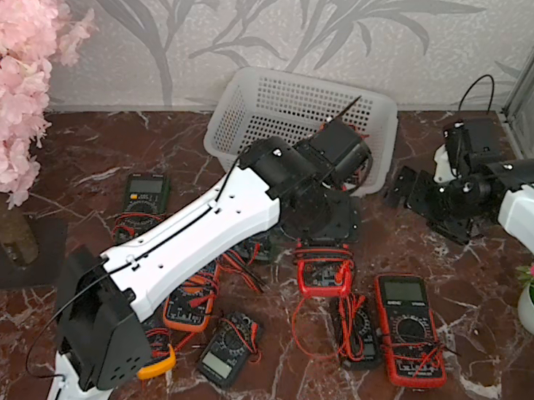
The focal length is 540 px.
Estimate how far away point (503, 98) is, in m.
1.25
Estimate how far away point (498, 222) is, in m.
0.62
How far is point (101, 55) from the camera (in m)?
1.16
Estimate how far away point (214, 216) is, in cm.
53.0
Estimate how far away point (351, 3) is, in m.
1.07
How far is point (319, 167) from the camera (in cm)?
61.4
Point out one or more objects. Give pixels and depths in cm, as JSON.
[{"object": "tree trunk base plate", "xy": [48, 266], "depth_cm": 97.7}]
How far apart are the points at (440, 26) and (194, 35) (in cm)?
51.2
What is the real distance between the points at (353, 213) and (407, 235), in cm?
35.0
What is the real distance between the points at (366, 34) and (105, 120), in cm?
60.6
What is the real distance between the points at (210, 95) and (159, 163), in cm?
21.7
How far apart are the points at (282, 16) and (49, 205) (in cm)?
60.6
